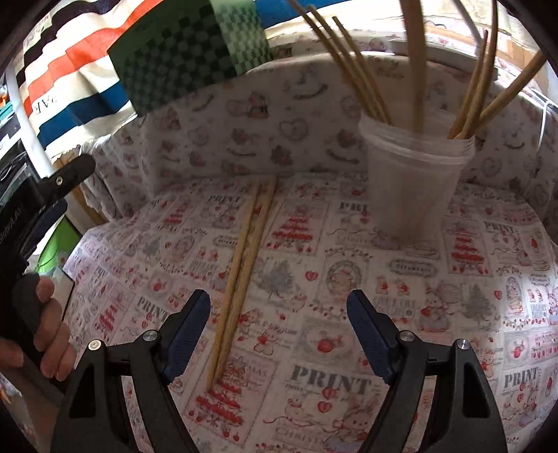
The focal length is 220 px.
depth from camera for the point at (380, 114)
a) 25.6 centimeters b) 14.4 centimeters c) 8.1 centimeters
b
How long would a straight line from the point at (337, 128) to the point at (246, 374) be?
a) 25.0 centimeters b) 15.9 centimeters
a
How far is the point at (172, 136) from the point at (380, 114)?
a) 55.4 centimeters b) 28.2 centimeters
b
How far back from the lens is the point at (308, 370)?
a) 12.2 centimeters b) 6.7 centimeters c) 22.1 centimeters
a
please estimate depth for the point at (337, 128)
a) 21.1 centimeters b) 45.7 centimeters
a
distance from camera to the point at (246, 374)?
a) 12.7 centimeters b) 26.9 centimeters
a
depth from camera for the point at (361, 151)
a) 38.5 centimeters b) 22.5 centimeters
b
